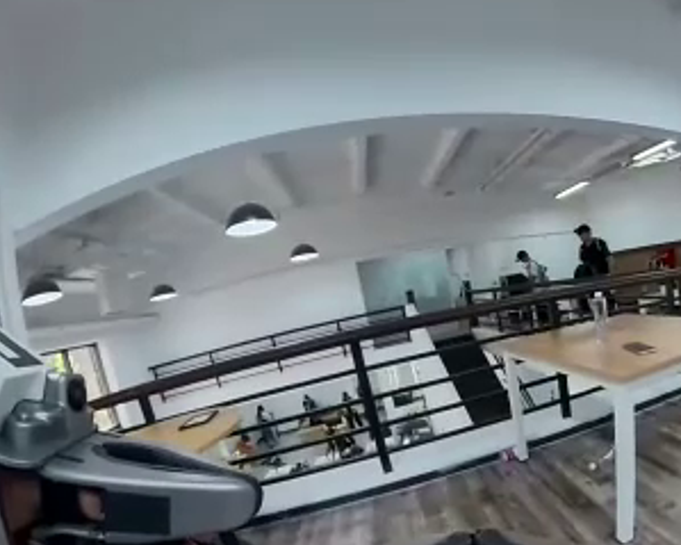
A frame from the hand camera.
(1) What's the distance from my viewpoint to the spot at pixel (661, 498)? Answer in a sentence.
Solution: From where the picture was taken, the spot at pixel (661, 498) is about 32.9in away.
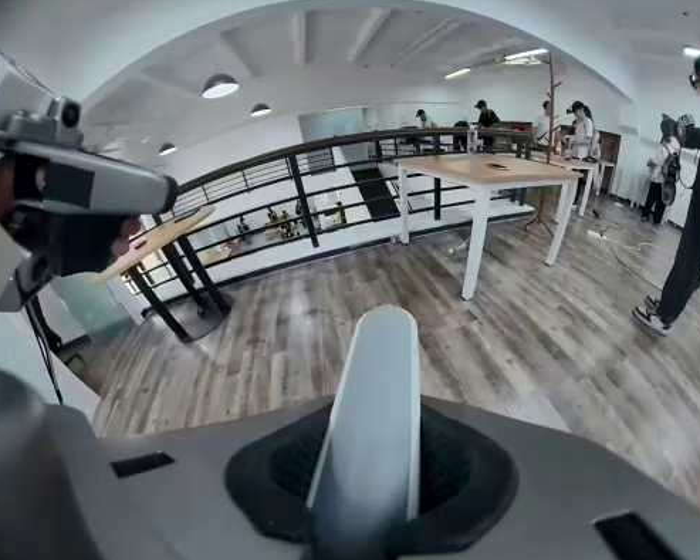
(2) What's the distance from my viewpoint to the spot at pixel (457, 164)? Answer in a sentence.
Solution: From where the picture was taken, the spot at pixel (457, 164) is about 45.5in away.
